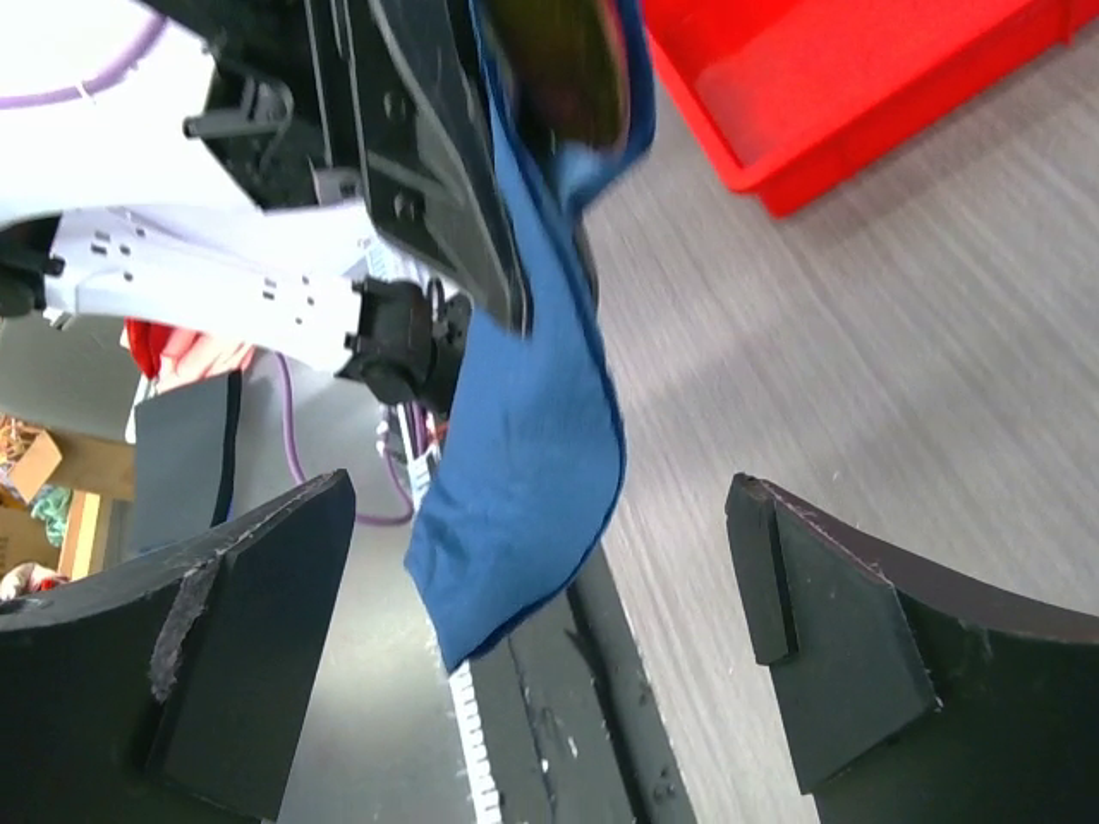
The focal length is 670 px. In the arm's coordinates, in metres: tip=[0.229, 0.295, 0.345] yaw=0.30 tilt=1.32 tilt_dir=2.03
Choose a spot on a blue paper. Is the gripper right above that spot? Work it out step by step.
Blue paper: at (521, 502)
Where the gripper would land: (595, 517)
Error right in the picture ≈ -0.027 m
Error up in the picture ≈ 0.010 m
Picture right, in the arm's axes = (cos(yaw), sin(yaw)) = (cos(0.30), sin(0.30)) = (0.955, 0.296)
Picture up, in the arm's axes = (-sin(yaw), cos(yaw)) = (-0.296, 0.955)
Move = error right × picture right + error up × picture up = -0.027 × (0.955, 0.296) + 0.010 × (-0.296, 0.955) = (-0.029, 0.002) m
Target = tip + move = (0.229, 0.295) + (-0.029, 0.002) = (0.200, 0.297) m
Length of the move = √((-0.029)² + 0.002²) = 0.029 m
Lined up (within 0.02 m)? 0.029 ≥ 0.02, so no
